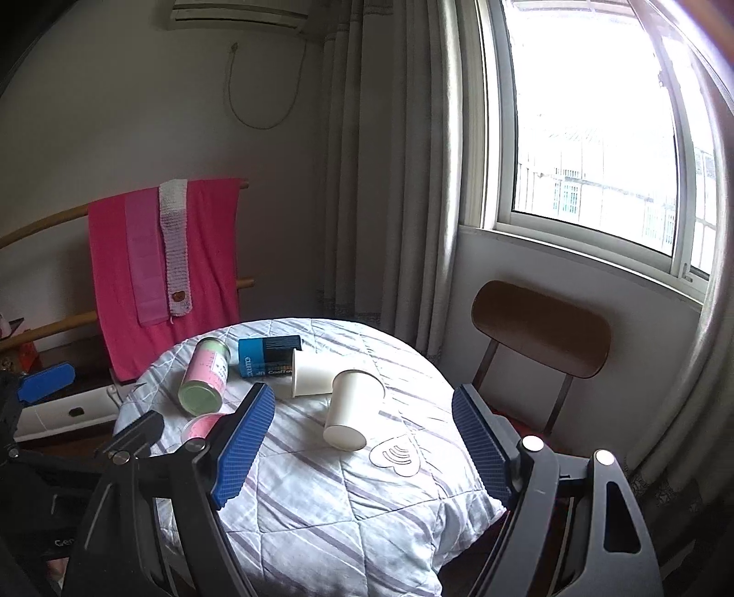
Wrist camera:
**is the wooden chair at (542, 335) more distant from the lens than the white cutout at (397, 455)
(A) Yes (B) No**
(A)

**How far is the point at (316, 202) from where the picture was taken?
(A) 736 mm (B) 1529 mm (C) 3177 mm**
(B)

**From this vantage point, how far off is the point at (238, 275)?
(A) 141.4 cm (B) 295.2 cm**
(A)

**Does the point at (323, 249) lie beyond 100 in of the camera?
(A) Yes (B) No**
(B)

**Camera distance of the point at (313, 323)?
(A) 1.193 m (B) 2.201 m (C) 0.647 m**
(C)

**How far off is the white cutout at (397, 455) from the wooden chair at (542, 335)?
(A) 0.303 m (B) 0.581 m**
(B)

